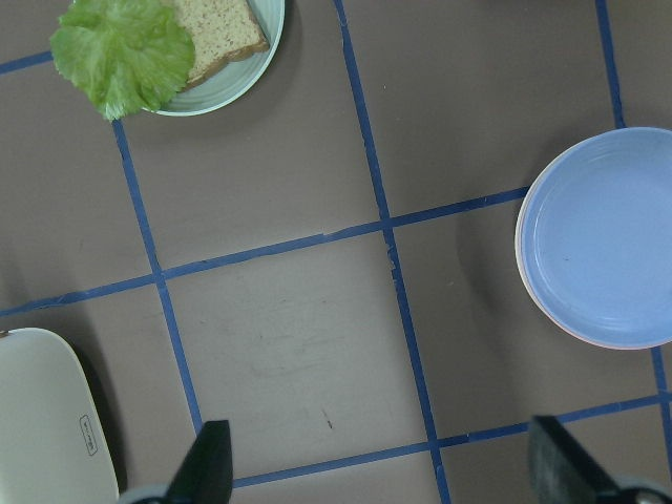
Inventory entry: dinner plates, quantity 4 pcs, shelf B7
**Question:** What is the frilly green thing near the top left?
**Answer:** A lettuce leaf.

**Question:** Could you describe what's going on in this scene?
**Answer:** A camera looks down on a grey surface marked with a grid of blue lines. There is a plate with bread and lettuce at the top left, an empty pale blue plate on the right, and a rounded white object at the lower left. Dark gripper fingers show at the bottom edge.

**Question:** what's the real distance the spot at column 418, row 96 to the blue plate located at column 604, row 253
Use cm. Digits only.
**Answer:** 24.1

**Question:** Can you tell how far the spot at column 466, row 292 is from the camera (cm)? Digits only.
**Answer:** 49.9

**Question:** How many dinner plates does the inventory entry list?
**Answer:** 4 pcs

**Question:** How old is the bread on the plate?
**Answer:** The photo can't show that.

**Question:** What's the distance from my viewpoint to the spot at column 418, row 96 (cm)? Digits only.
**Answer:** 48.0

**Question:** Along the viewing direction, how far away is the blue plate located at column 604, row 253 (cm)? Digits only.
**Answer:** 48.2

